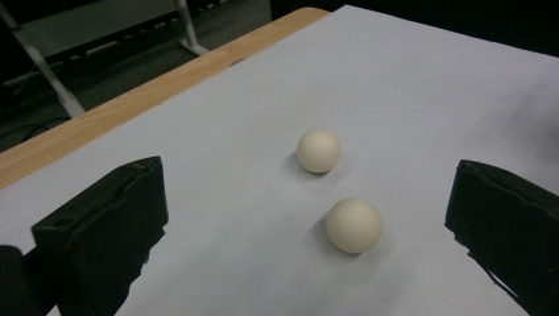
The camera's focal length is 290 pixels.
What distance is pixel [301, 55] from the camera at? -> 16.7in
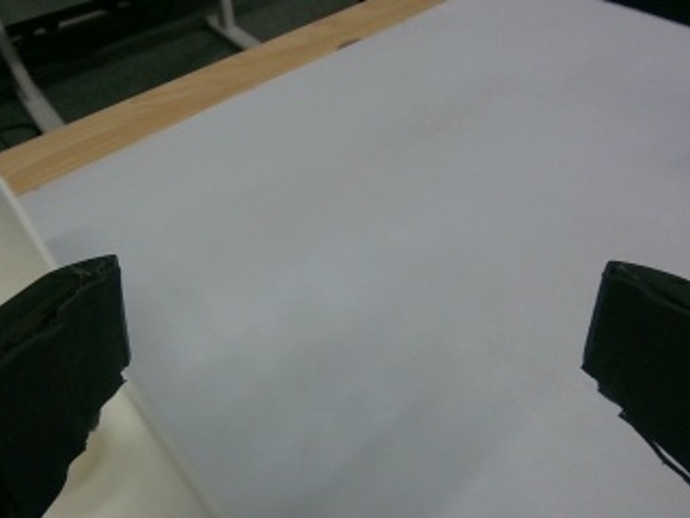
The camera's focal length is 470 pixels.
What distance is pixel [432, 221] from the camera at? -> 12.7in
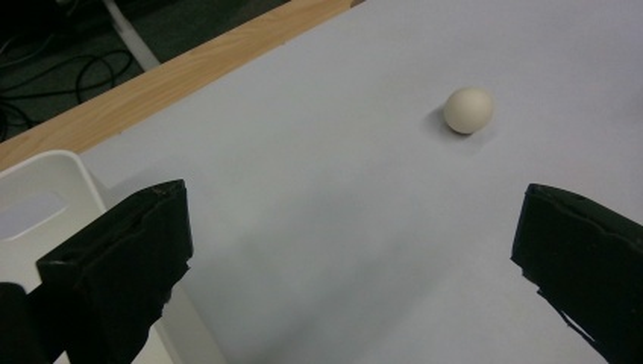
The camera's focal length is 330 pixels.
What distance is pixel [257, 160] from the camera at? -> 11.6in
